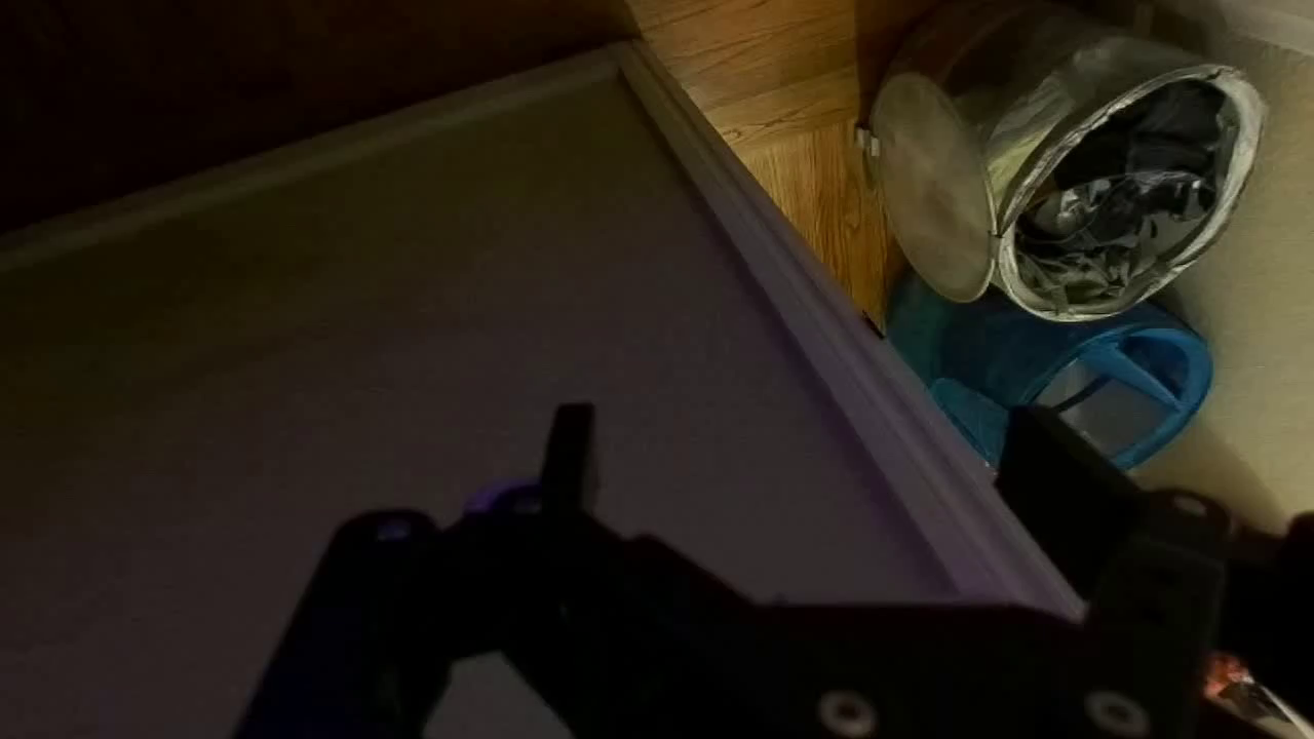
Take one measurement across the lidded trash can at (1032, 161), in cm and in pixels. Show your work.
Physical span: about 65.7 cm
Edges: (873, 103), (1222, 231)
Span in pixels = sqrt((1222 - 873)^2 + (231 - 103)^2) = 372 px
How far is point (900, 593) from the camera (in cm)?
45.3
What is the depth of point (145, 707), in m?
0.503
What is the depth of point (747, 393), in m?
0.611
